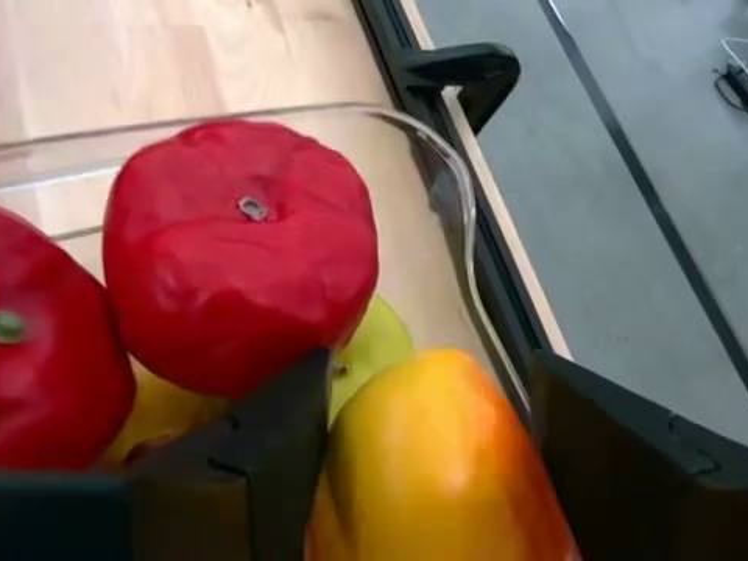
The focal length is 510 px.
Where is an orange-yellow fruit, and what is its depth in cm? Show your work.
Position in the image: (429, 458)
Edges: (344, 516), (532, 442)
Span in the image = √((532 − 344)² + (516 − 442)²) = 202 px
Actual span ≈ 3.7 cm
Distance from the camera = focal length × actual span / span in the image = 510 × 3.7 / 202 = 9.3 cm
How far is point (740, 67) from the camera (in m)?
2.250
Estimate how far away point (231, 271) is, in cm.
9.7
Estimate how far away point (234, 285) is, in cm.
9.7
